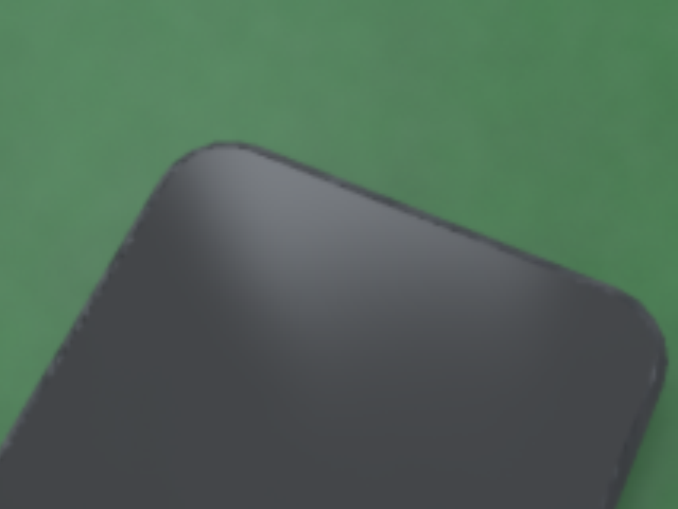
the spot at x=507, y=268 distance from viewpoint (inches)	6.0
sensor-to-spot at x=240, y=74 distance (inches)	7.1
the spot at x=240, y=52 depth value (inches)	7.2
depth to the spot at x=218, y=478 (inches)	5.8
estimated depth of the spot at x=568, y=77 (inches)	6.8
